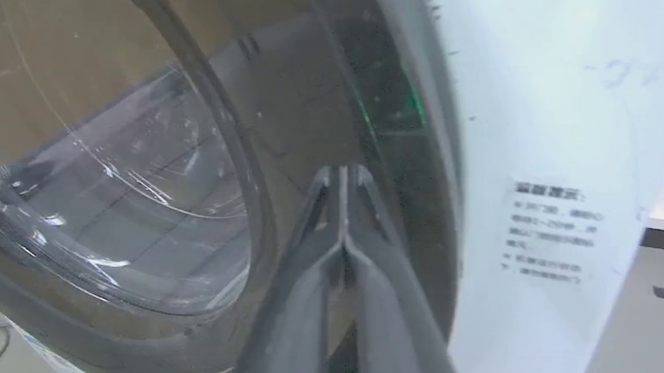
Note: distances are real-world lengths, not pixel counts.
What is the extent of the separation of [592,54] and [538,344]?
0.142 metres

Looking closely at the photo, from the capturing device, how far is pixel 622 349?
602 millimetres

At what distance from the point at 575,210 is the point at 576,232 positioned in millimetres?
11

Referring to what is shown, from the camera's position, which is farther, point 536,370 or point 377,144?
point 536,370

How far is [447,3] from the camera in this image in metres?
0.122

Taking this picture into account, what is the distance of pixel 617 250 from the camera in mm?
152

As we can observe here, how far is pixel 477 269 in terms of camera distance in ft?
0.601

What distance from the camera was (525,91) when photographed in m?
0.129

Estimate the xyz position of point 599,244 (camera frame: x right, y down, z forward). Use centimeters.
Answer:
(9.8, 2.1, 15.3)

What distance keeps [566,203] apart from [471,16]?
0.075 metres

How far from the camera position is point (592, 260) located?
158 millimetres

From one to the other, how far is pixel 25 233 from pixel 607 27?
0.421 meters

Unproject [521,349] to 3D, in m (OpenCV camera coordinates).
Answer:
(0.092, 0.078, 0.206)

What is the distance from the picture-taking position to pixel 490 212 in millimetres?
163

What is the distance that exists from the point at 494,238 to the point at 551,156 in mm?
44

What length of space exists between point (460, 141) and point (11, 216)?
0.378 meters

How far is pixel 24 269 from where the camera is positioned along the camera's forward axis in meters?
0.352

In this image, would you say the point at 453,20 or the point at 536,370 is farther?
the point at 536,370

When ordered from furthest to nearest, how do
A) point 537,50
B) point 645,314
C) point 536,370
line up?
1. point 645,314
2. point 536,370
3. point 537,50

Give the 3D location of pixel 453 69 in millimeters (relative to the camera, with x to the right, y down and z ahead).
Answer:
(40, -38, 134)

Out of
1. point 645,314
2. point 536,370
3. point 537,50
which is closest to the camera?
point 537,50

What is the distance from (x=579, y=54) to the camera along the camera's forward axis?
117 millimetres

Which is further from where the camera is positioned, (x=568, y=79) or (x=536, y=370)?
(x=536, y=370)
